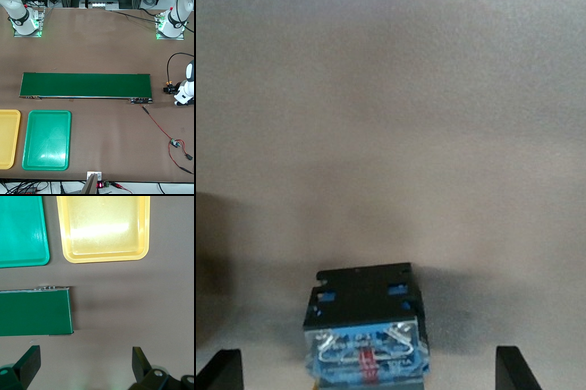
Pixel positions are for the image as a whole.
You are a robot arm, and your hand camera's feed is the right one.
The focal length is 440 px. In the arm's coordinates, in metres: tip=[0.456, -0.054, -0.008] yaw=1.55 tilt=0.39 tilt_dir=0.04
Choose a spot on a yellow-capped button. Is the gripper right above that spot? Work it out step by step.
Yellow-capped button: at (368, 352)
Spot straight below the gripper: (371, 358)
Error right in the image ≈ 0.001 m
Error up in the image ≈ 0.030 m
Image right, in the arm's axes = (cos(yaw), sin(yaw)) = (cos(1.55), sin(1.55)) = (0.021, 1.000)
Image up, in the arm's axes = (-sin(yaw), cos(yaw)) = (-1.000, 0.021)
Move = error right × image right + error up × image up = 0.001 × (0.021, 1.000) + 0.030 × (-1.000, 0.021) = (-0.030, 0.002) m
New position = tip + move = (0.456, -0.054) + (-0.030, 0.002) = (0.426, -0.052) m
Length of the move = √((-0.030)² + 0.002²) = 0.030 m
Lined up (within 0.02 m)? 0.030 ≥ 0.02, so no
